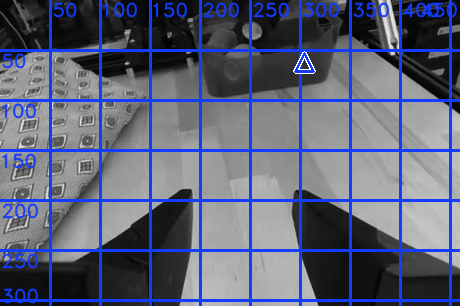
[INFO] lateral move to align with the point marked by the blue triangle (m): right 0.120
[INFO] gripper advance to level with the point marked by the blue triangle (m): 0.356
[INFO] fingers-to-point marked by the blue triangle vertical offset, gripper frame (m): up 0.025
